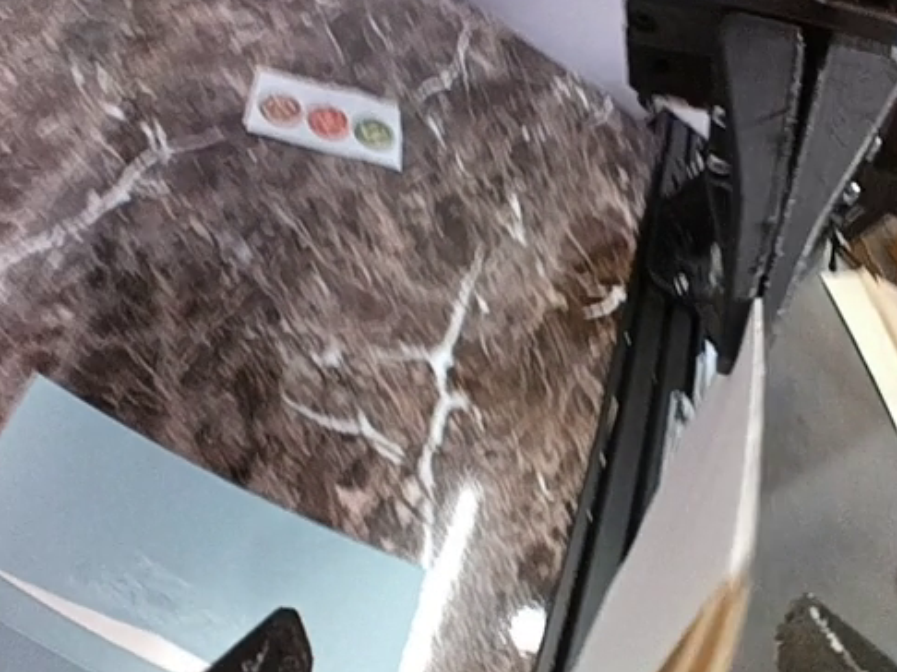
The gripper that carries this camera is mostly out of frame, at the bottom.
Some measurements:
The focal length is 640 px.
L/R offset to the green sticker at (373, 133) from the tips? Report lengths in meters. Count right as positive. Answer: -0.121
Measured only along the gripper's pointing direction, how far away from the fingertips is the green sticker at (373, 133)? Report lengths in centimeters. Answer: 39.1
